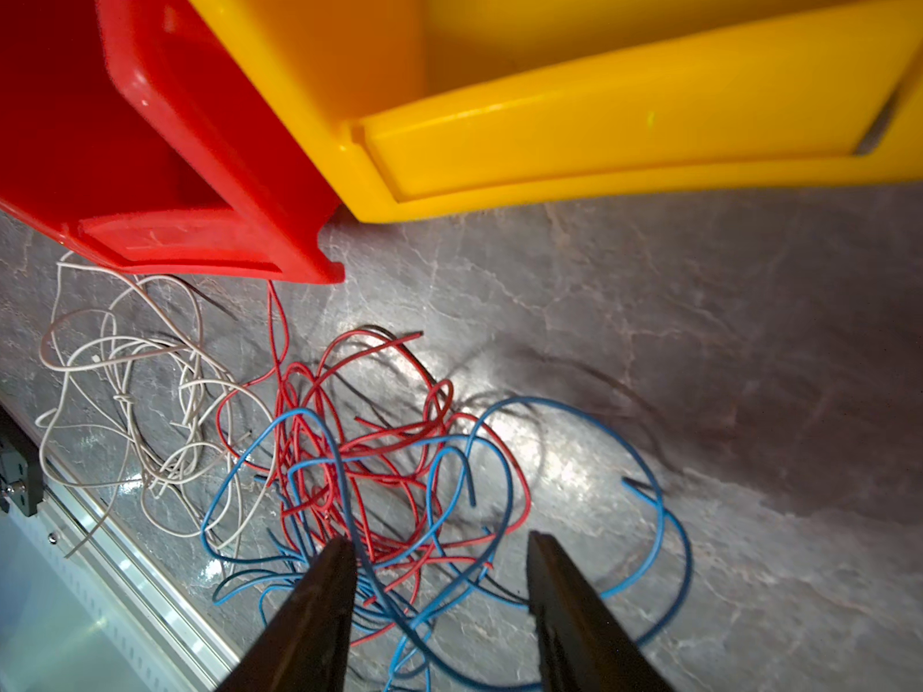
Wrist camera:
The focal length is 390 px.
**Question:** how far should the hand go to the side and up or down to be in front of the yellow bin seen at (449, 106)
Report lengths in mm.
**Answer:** Shift it 2 mm right and 92 mm up.

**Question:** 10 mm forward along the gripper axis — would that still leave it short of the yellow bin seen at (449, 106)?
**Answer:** Yes.

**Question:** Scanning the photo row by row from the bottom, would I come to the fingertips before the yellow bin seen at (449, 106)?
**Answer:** Yes.

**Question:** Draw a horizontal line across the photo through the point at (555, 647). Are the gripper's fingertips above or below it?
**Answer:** The gripper's fingertips appear above the point at (555, 647) in the photo.

